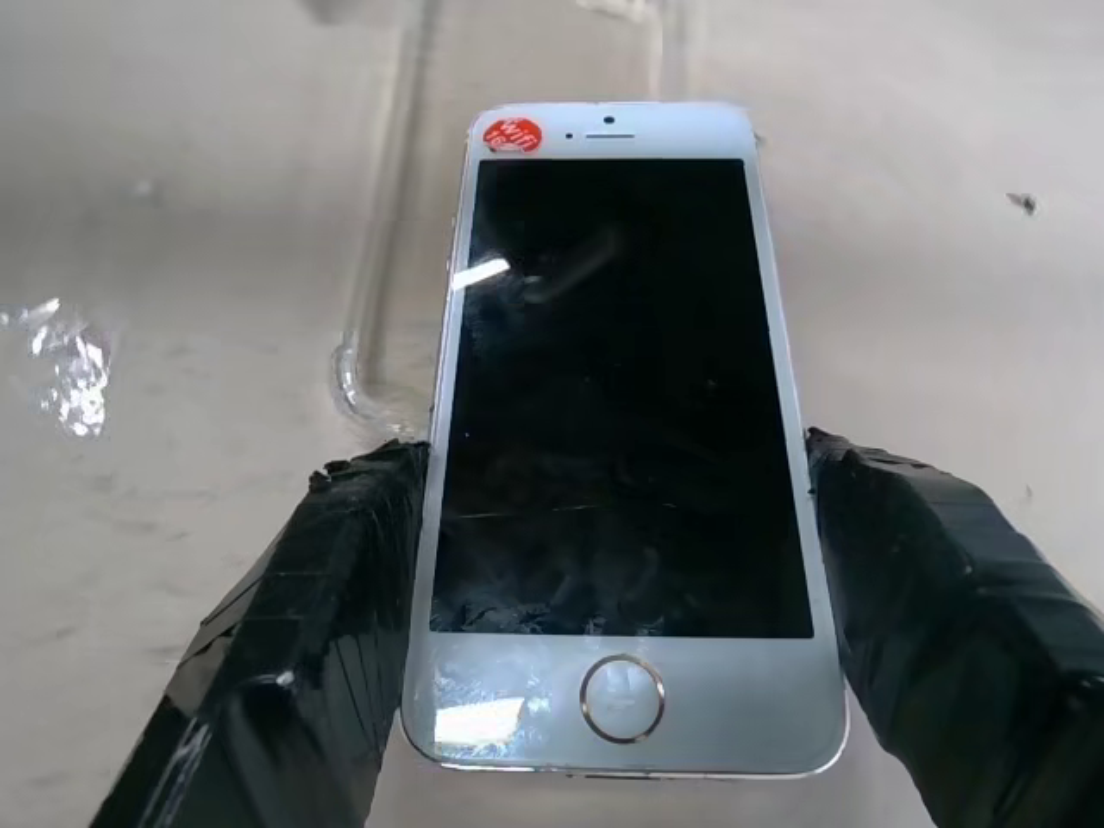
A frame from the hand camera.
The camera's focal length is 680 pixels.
More than 0.02 m wide: is that true of the white smartphone @ column 623, row 611? Yes or no? yes
Tell me how wide the home button @ column 623, row 697 is. Give it in m. No need to be exact. Reply in plain English. Just about 0.01 m.
